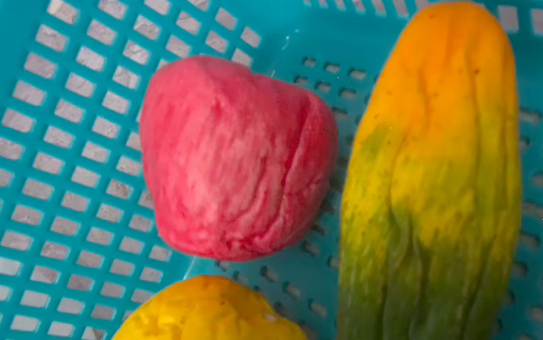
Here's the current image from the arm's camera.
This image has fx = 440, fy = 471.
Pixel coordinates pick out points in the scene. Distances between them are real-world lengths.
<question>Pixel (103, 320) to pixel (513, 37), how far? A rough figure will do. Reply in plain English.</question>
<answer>I'd say 204 mm.</answer>
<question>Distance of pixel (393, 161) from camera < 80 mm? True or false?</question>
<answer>False</answer>
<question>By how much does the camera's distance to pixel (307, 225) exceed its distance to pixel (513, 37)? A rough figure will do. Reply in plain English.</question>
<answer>Pixel (307, 225) is 32 mm farther back.</answer>
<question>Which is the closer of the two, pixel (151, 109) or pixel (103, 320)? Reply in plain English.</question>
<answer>Going with pixel (151, 109).</answer>
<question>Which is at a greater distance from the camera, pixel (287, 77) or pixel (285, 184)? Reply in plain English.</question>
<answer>Pixel (287, 77) is the farther one.</answer>
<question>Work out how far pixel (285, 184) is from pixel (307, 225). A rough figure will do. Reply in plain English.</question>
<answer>About 23 mm apart.</answer>
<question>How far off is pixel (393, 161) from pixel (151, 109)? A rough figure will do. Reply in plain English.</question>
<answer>roughly 89 mm</answer>
